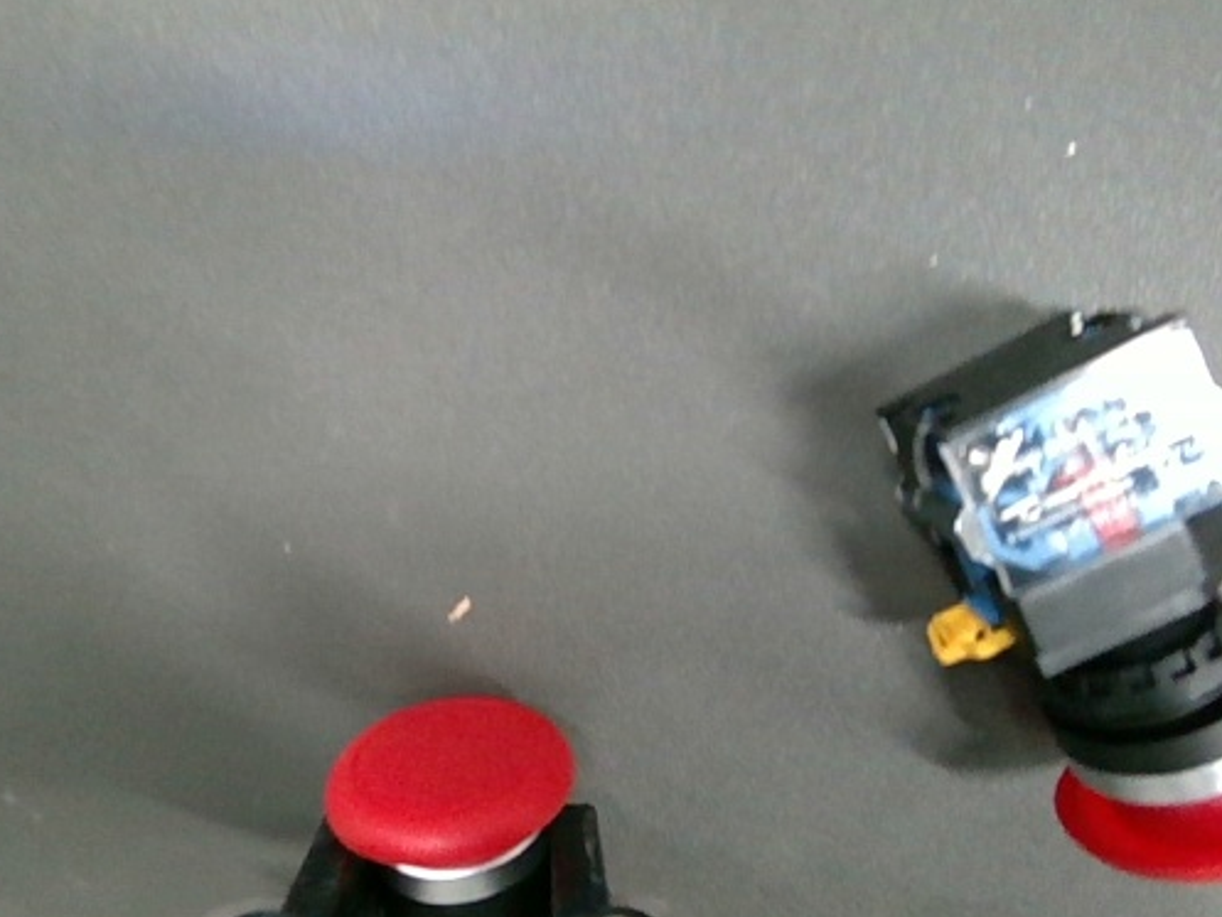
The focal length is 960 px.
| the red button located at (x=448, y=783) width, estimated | 0.036 metres |
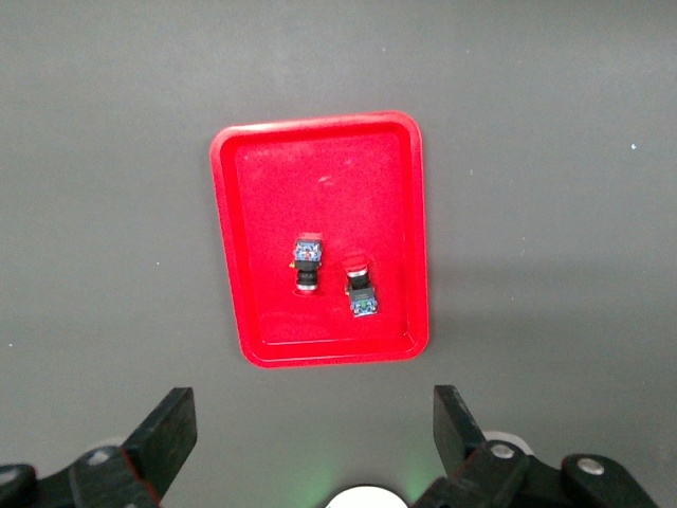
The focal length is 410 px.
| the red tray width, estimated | 0.265 metres |
